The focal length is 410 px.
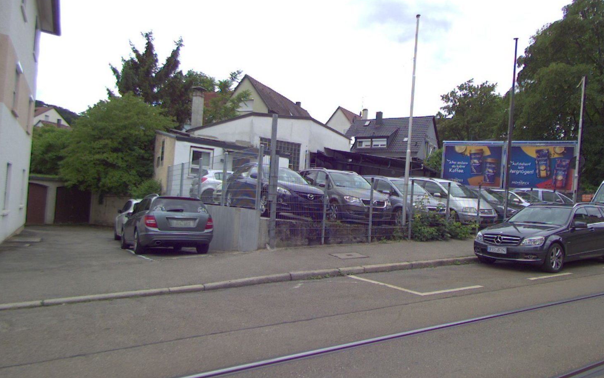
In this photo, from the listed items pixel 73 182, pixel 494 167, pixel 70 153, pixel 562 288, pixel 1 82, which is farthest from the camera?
pixel 494 167

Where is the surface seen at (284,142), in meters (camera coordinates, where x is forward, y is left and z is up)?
(24.55, 1.03, 2.67)

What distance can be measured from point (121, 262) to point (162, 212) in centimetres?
172

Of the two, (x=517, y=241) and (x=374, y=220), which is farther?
(x=374, y=220)

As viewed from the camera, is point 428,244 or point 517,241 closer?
point 517,241

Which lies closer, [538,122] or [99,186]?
[99,186]

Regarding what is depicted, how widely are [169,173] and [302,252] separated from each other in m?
10.9

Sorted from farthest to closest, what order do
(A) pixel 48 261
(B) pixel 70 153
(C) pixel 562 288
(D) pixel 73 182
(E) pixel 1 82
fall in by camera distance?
(D) pixel 73 182, (B) pixel 70 153, (E) pixel 1 82, (A) pixel 48 261, (C) pixel 562 288

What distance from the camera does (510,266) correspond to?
29.1ft

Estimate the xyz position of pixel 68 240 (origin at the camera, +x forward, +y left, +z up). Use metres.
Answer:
(13.59, 7.71, -1.63)

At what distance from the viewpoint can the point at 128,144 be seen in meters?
23.4

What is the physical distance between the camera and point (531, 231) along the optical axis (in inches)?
341

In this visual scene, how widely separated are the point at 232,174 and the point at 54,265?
185 inches

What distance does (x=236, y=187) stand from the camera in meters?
10.6

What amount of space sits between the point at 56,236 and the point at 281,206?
9.57 metres

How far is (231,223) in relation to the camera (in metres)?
10.7

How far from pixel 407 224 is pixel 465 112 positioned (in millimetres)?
43143

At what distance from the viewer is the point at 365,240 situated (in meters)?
11.1

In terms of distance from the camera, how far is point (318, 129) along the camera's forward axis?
87.8 feet

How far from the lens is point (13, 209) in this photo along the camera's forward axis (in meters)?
15.0

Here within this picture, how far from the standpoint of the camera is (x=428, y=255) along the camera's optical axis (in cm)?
958

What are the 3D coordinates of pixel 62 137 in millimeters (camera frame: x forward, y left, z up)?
(25073, 14544, 3026)

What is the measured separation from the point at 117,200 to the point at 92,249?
1483 cm
